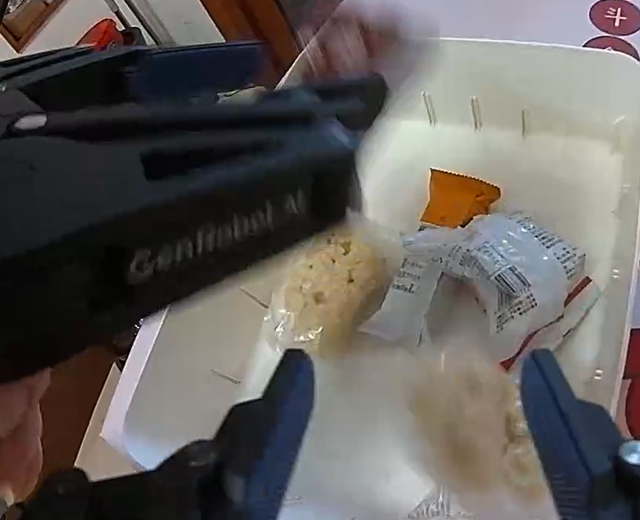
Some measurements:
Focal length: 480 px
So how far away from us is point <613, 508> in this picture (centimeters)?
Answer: Looks like 6.3 centimeters.
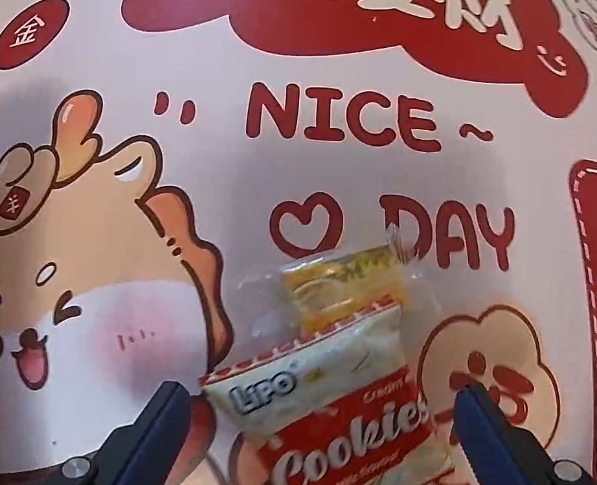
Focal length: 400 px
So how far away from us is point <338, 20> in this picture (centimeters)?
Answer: Looks like 19.4 centimeters.
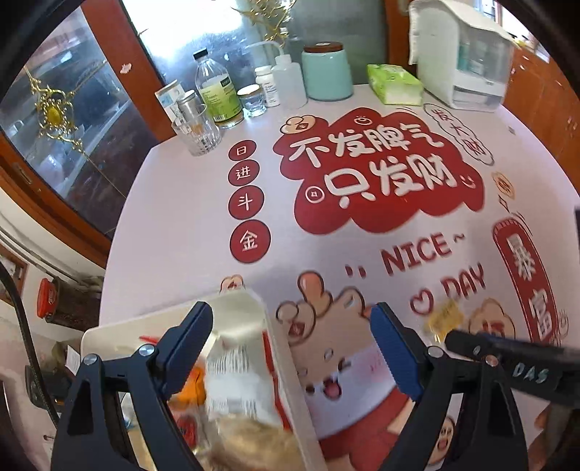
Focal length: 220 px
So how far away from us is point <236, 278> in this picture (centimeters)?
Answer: Looks like 25.2 centimeters.
